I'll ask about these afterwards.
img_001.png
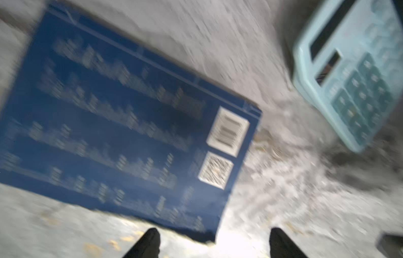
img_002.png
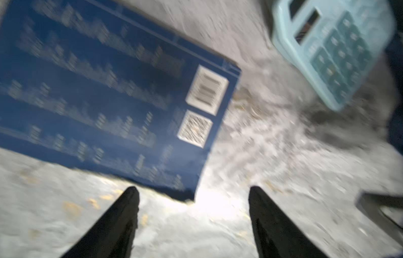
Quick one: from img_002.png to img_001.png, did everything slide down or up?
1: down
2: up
1

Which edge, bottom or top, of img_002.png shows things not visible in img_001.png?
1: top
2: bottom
2

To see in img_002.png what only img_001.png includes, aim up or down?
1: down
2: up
2

